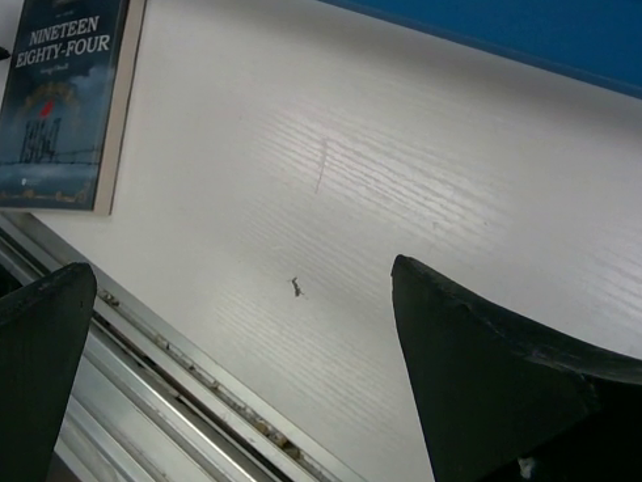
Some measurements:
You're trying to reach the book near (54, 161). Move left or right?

Left.

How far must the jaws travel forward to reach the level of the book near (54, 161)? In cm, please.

21.6cm.

